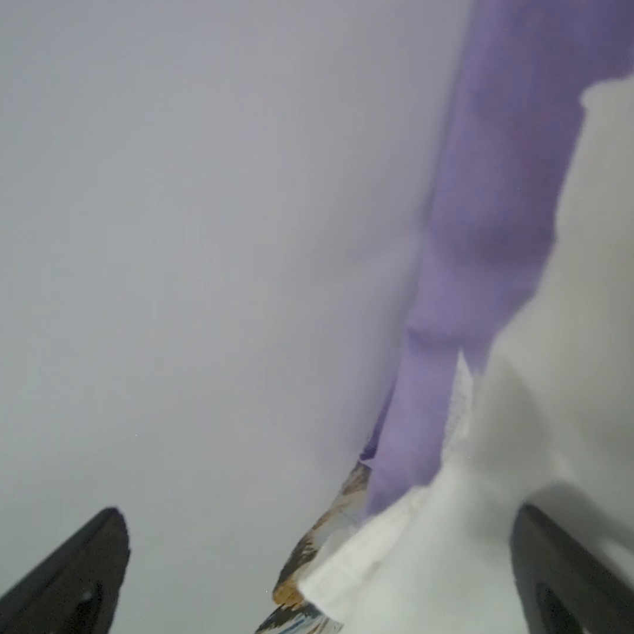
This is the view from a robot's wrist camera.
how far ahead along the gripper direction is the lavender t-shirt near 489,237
61 millimetres
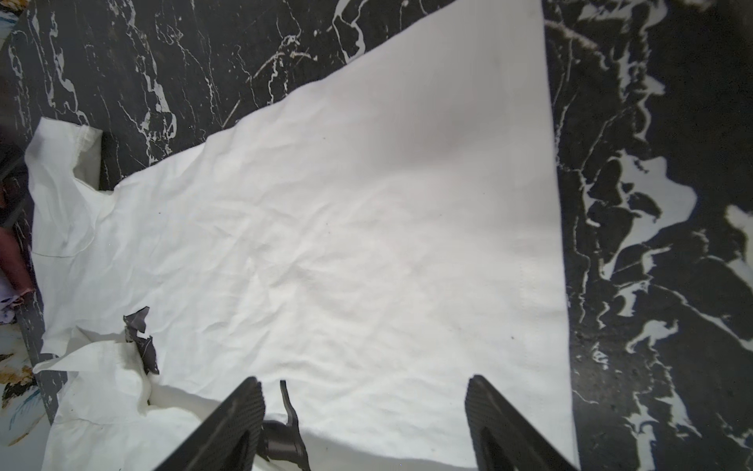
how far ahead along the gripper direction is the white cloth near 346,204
111 millimetres
